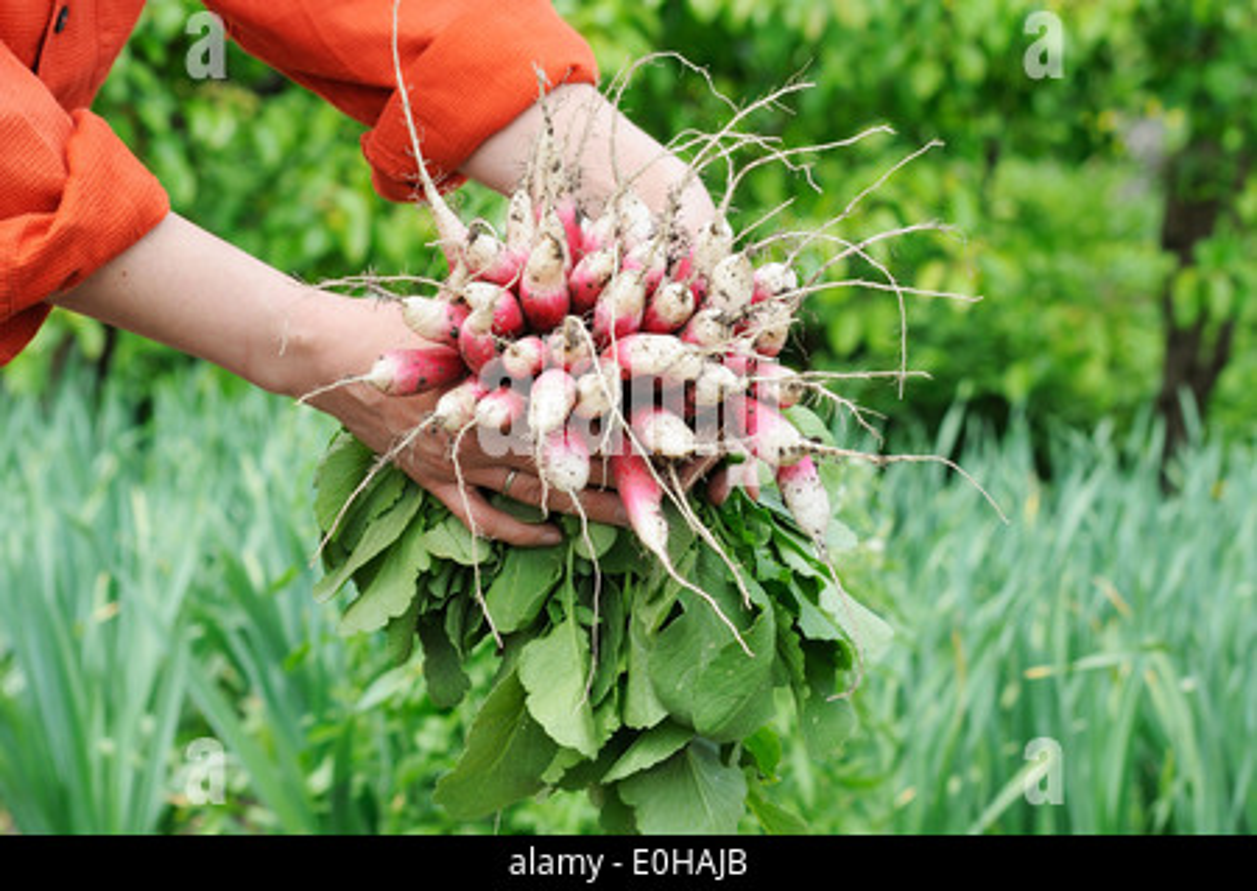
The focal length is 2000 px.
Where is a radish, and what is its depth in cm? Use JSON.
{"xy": [546, 283], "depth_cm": 96.0}
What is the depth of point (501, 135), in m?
1.098
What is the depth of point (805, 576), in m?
1.059
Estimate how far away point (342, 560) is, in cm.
108.2
